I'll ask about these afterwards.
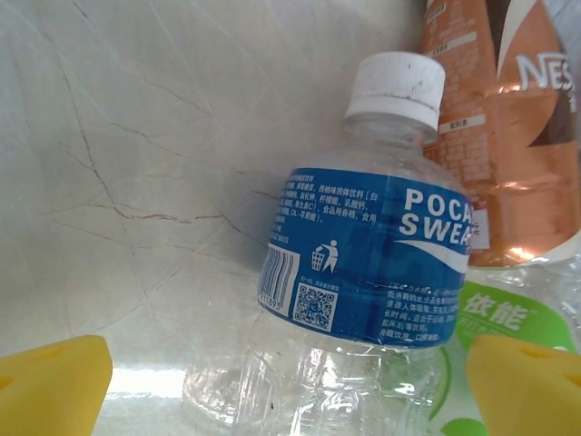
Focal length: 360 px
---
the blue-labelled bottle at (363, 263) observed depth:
9.6 centimeters
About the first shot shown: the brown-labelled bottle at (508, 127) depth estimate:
12.3 centimeters
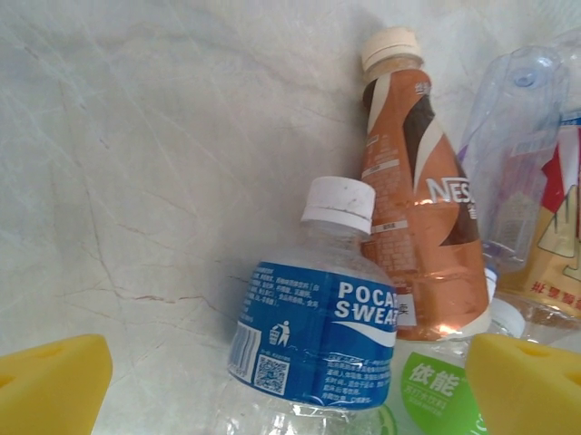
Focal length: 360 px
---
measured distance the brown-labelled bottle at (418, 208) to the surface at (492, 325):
11.1 centimeters
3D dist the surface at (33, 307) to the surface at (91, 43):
10.4 centimeters
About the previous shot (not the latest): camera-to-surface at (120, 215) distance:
11.5 centimeters
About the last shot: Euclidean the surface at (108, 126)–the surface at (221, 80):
5.6 centimeters
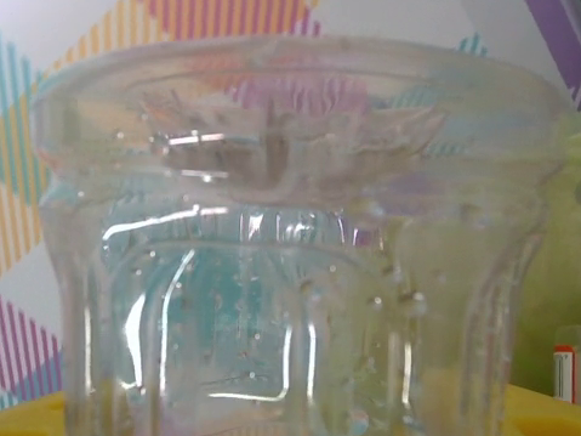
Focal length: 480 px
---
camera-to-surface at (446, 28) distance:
35.2 centimeters
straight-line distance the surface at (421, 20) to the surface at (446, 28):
2.1 centimeters
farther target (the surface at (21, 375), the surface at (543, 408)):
The surface at (21, 375)
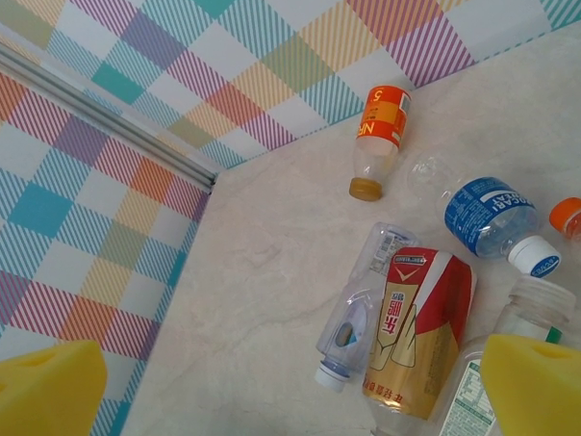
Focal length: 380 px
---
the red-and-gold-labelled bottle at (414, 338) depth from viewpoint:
31.1 centimeters
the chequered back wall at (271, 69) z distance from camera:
60.7 centimeters
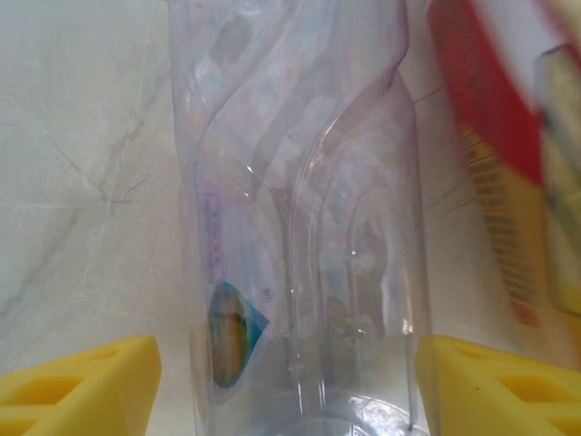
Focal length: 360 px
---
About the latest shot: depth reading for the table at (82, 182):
11.3 centimeters
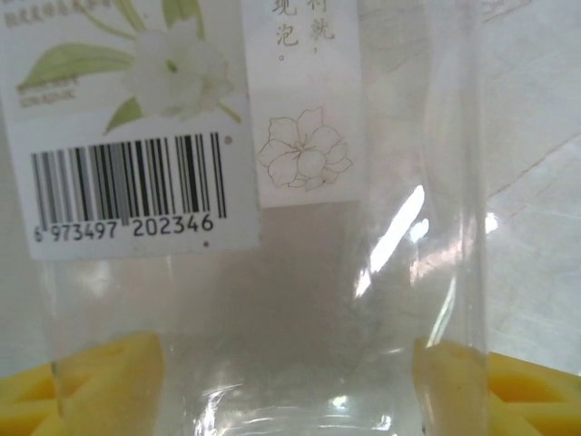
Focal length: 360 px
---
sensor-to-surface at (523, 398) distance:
7.1 centimeters
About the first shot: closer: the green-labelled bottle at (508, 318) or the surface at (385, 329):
The surface at (385, 329)
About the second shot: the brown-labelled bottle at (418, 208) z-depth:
16.5 centimeters
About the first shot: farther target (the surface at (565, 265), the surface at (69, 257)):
The surface at (565, 265)
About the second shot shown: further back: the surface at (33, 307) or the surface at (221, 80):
The surface at (221, 80)
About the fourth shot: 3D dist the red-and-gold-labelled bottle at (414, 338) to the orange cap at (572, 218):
15.6 centimeters
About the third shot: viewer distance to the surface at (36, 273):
39.8 centimeters
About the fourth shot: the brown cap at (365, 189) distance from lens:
48.1 centimeters
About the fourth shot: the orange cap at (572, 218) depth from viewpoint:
29.9 centimeters
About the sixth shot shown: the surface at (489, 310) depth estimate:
10.8 centimeters
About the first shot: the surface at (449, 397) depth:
14.5 centimeters
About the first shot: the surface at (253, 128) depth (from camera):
13.3 centimeters
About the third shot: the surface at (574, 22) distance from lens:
35.9 centimeters
